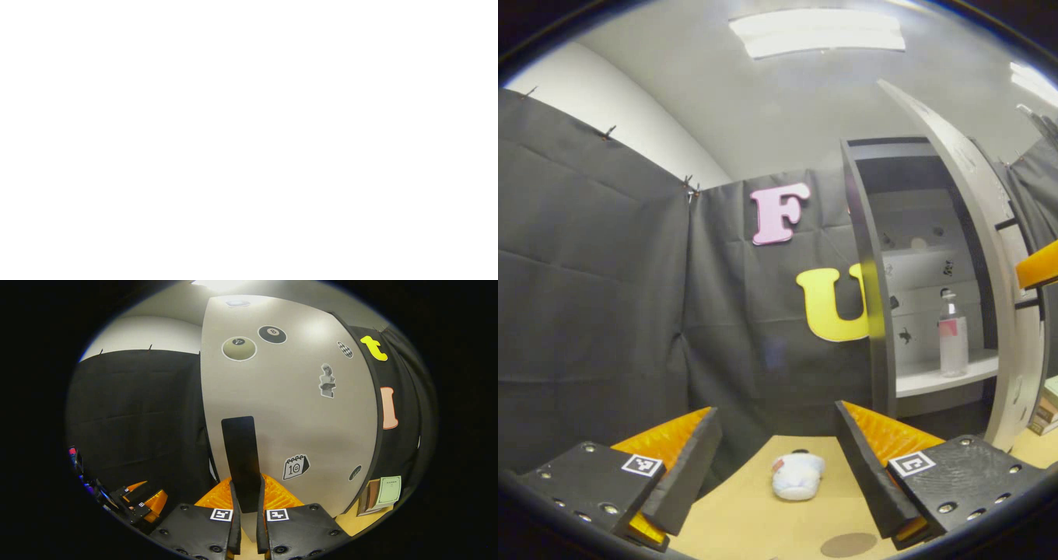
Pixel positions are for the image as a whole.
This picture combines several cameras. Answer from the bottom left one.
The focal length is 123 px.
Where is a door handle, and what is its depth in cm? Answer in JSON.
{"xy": [240, 457], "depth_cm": 10.4}
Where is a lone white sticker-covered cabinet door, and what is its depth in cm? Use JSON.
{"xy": [288, 408], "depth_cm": 14.3}
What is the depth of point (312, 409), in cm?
14.4
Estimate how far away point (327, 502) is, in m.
0.151
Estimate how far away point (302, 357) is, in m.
0.142
